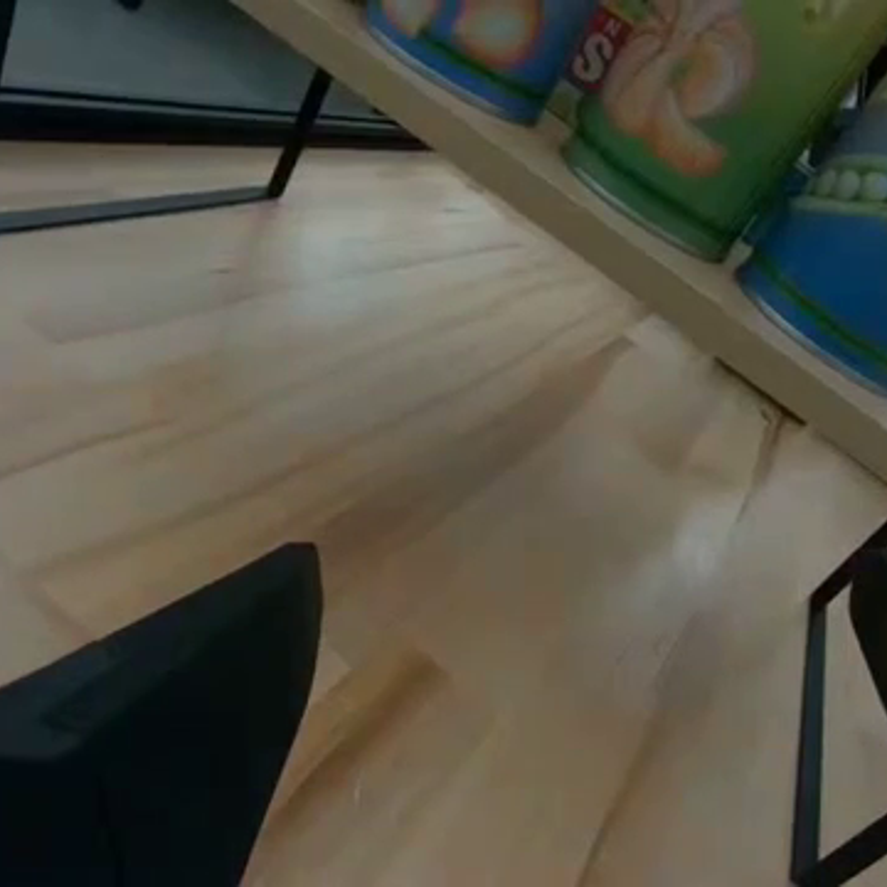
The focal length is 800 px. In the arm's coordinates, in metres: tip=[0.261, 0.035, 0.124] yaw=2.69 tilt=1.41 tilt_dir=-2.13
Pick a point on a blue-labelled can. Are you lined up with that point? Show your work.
Blue-labelled can: at (489, 48)
Going straight down, the gripper lands: below the picture
Error right in the picture ≈ -0.048 m
Error up in the picture ≈ 0.179 m
Picture right, in the arm's axes = (cos(yaw), sin(yaw)) = (cos(2.69), sin(2.69)) = (-0.900, 0.436)
Picture up, in the arm's axes = (-sin(yaw), cos(yaw)) = (-0.436, -0.900)
Move = error right × picture right + error up × picture up = -0.048 × (-0.900, 0.436) + 0.179 × (-0.436, -0.900) = (-0.035, -0.182) m
New position = tip + move = (0.261, 0.035) + (-0.035, -0.182) = (0.226, -0.147) m
Length of the move = √((-0.035)² + (-0.182)²) = 0.185 m
Lined up (within 0.02 m)? 0.185 ≥ 0.02, so no
